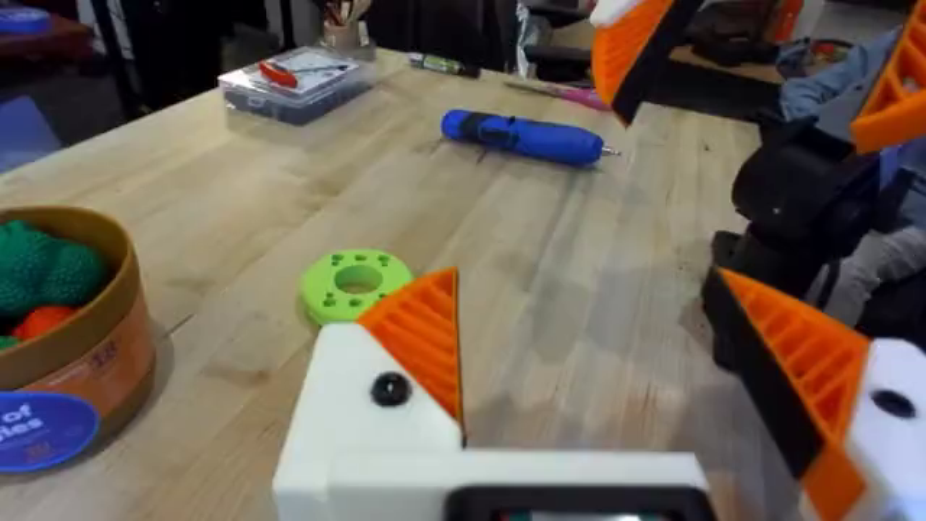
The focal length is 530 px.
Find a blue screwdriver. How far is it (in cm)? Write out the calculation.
Pixel: (521, 133)
Opposite edges: (442, 120), (607, 153)
Size in pixels = sqrt((607 - 442)^2 + (153 - 120)^2) = 168 px
Real size ≈ 21.2 cm
Distance = focal length * real size / size in pixels = 530 * 21.2 / 168 = 66.9 cm
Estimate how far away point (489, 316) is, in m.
0.43
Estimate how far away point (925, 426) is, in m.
0.10
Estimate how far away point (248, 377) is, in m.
0.36
